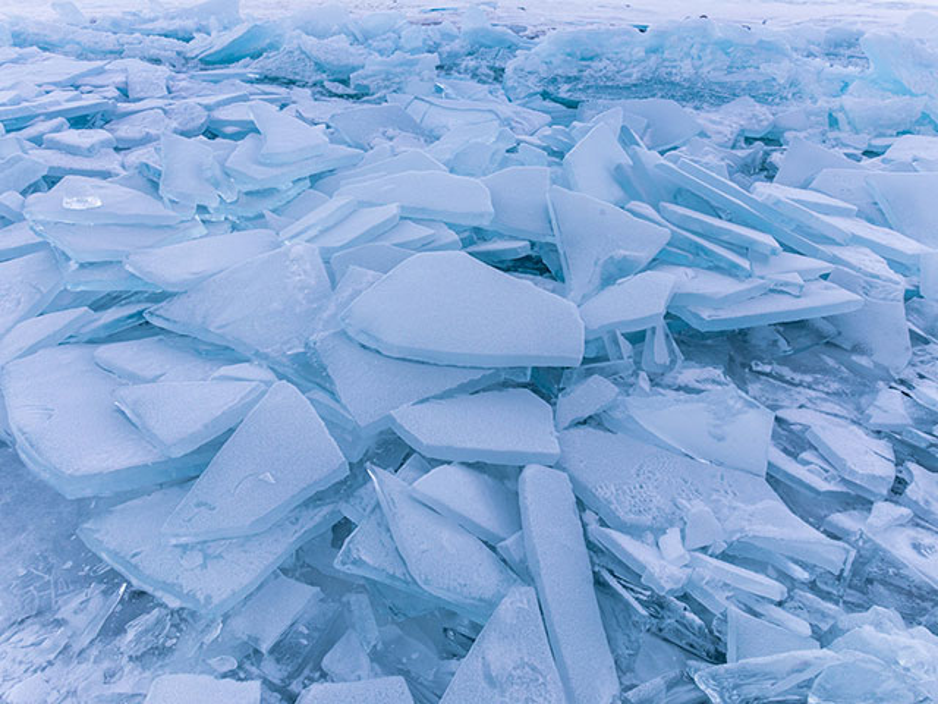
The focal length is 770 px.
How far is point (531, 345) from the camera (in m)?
3.028
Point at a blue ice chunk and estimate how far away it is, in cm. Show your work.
Location: (198, 561)
Endpoints: (81, 537), (327, 528)
Apparent span = √((327 − 81)² + (537 − 528)²) = 246 px
Actual span ≈ 81.7 cm
Distance = focal length × actual span ÷ apparent span = 770 × 81.7 ÷ 246 = 255.7 cm
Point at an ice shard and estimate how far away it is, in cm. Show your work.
Location: (465, 317)
Endpoints: (353, 302), (582, 332)
Apparent span = √((582 − 353)² + (332 − 302)²) = 231 px
Actual span ≈ 93.1 cm
Distance = focal length × actual span ÷ apparent span = 770 × 93.1 ÷ 231 = 310.3 cm
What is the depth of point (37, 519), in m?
2.867
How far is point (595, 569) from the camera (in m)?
2.548
